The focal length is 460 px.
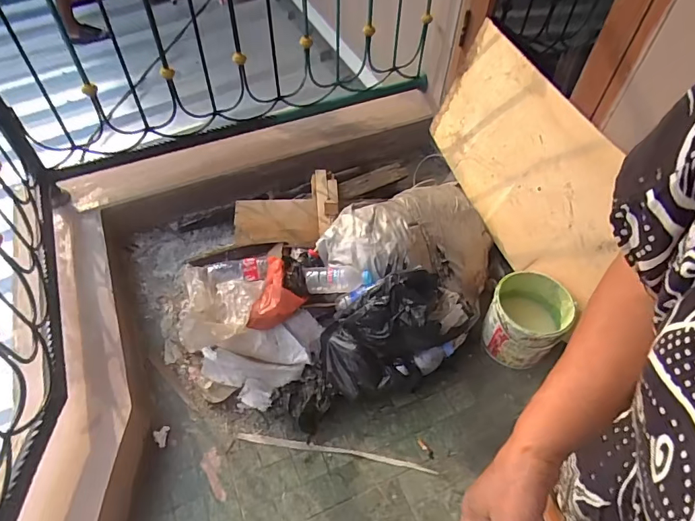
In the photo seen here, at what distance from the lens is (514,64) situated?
118.4 centimetres

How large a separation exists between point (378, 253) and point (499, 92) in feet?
1.830

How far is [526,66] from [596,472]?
95.8cm

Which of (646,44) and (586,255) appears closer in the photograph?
(646,44)

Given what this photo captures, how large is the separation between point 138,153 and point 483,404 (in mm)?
1250

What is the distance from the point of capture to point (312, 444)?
1.080 meters

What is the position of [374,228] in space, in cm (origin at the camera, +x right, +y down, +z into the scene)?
(6.8, -8.2, 116.8)

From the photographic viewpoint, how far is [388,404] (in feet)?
3.746

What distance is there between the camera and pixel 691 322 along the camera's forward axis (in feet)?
0.871

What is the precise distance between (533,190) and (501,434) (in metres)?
0.611

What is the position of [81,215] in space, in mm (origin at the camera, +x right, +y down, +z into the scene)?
(-821, -138, 1414)

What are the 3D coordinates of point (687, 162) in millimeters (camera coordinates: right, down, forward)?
(204, -59, 275)

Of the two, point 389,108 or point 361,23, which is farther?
point 361,23

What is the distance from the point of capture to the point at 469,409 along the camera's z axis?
114.3 centimetres

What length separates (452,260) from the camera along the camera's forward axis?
1201mm

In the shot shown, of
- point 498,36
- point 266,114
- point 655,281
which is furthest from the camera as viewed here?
point 266,114

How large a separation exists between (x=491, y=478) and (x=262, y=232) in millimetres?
1032

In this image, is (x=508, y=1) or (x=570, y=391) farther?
(x=508, y=1)

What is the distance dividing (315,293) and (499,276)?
57.2 centimetres

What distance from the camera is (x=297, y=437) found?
42.84 inches

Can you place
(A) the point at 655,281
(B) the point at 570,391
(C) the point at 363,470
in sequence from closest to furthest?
1. (A) the point at 655,281
2. (B) the point at 570,391
3. (C) the point at 363,470

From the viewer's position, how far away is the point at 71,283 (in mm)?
1238

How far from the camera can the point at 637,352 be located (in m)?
0.368
